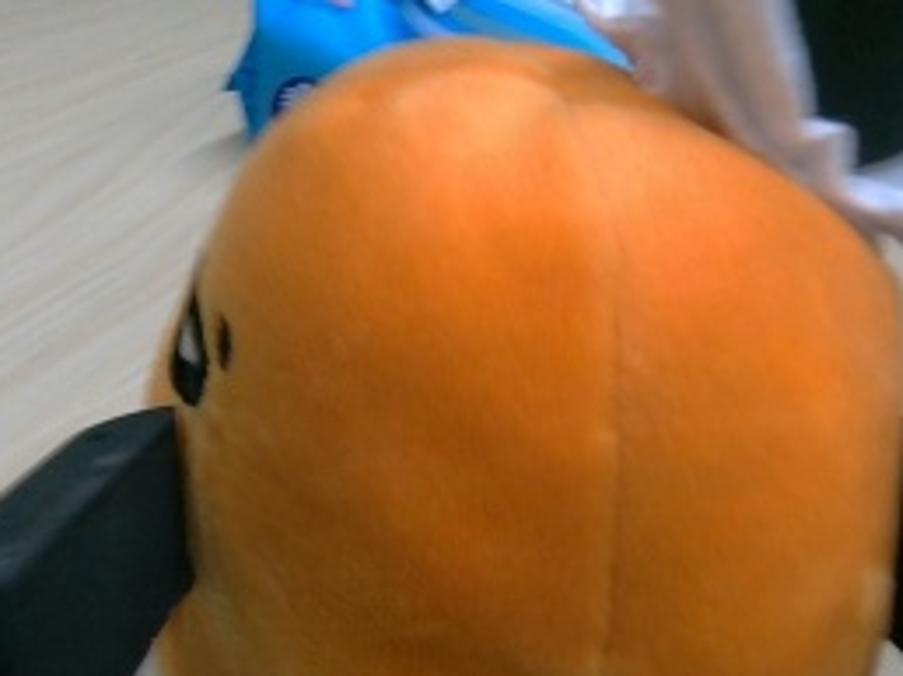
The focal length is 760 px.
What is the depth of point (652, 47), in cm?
7.3
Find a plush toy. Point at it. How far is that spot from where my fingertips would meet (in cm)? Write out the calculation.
Where the fingertips would meet: at (509, 443), depth ≈ 11.4 cm
Plush toy: at (544, 348), depth ≈ 6.3 cm
Ahead = object depth − fingertip depth = 6.3 − 11.4 = -5.1 cm
Right of the fingertips ≈ -0.1 cm
Down from the fingertips ≈ -1.1 cm
Total distance = √(ahead² + right² + down²) = √((-5.1)² + (-0.1)² + (-1.1)²) = 5.2 cm
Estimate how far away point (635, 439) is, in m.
0.064
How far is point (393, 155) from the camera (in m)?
0.066
